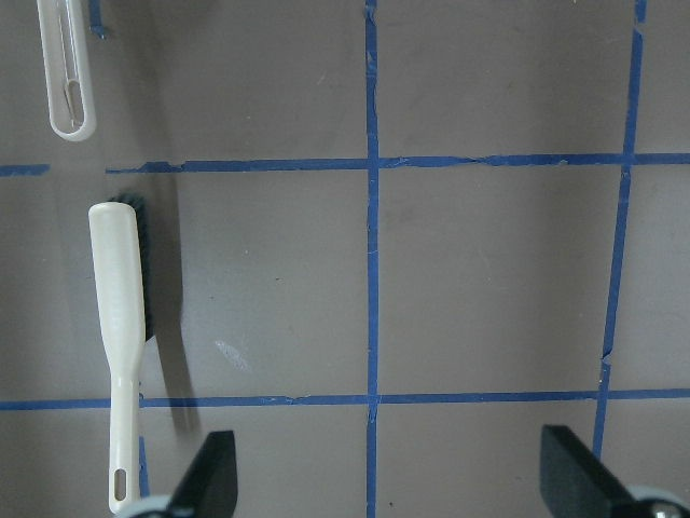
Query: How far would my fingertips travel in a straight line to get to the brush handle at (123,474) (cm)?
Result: 37.6 cm.
